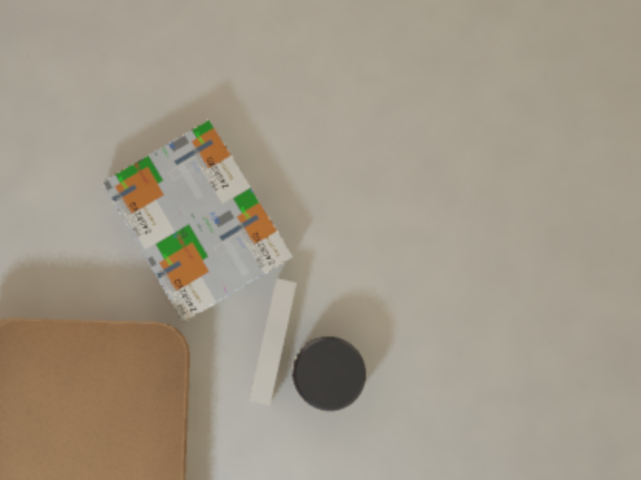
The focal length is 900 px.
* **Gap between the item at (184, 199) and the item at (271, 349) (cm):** 1.2
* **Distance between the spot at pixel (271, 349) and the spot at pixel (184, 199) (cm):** 20.5
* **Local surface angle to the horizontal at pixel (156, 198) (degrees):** 0
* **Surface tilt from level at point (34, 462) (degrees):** 0
